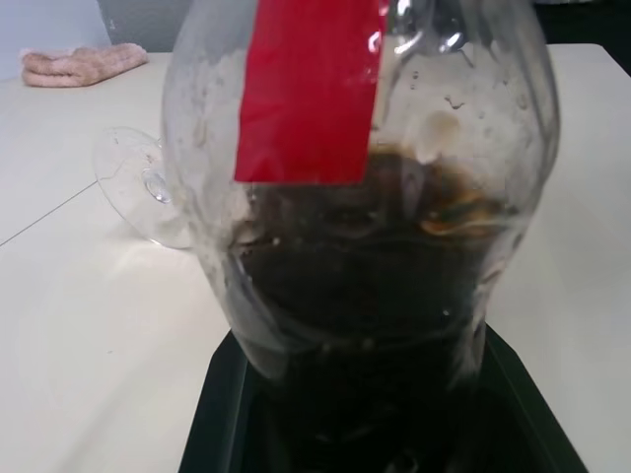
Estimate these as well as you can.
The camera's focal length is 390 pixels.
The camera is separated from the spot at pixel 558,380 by 5.7 in.
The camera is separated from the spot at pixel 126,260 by 8.8 in.
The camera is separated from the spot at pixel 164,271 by 8.4 in.
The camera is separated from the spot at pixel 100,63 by 22.1 in.
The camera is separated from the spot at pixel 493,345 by 2.8 in.
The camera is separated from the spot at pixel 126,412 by 5.8 in.
